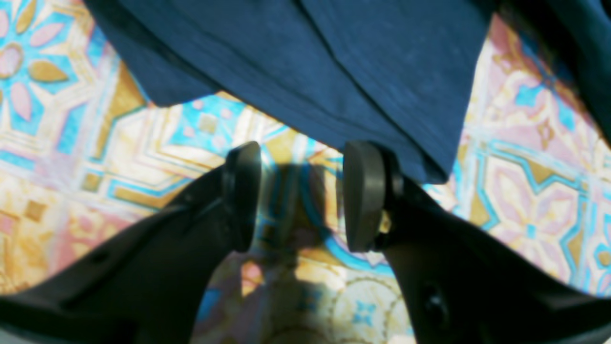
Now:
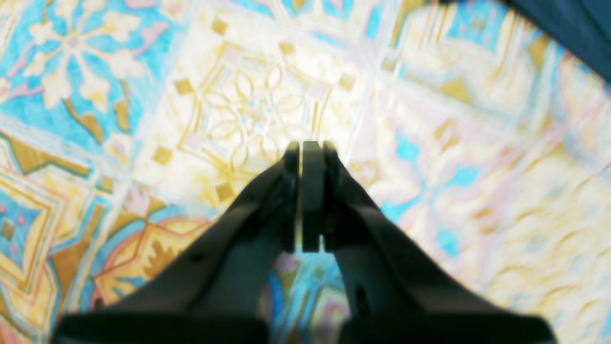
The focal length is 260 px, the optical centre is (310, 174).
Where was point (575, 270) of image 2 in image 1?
out of view
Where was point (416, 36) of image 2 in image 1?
[121, 131]
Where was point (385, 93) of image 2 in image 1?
[75, 212]
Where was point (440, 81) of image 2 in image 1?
[156, 187]
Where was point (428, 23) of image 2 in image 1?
[139, 113]
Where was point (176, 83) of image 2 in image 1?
out of view
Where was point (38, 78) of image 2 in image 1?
out of view
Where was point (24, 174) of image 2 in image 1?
out of view
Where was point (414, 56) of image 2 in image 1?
[117, 158]
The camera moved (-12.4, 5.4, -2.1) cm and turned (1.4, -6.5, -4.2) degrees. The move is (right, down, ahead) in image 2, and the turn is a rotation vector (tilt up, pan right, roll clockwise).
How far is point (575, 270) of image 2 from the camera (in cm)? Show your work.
In image 1: out of view, so can't triangulate
Estimated depth ≈ 13.7 cm
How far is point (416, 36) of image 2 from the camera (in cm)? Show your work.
In image 1: (121, 131)
Lens distortion: small
Corrected for the turn = (121, 131) rotated by (-1.4, 6.5, 4.2) degrees = (166, 129)
Parallax in x = 166 - 416 = -250 px
Pixels from centre = 166 - 310 = -144 px
Depth = (focal length · move right - pixels from centre · move ahead) / parallax = (260 · (-12.4) - (-144) · (-2.1)) / (-250) = (-3224 - 302.4) / (-250) = -3526.4 / (-250) = 14.1 cm
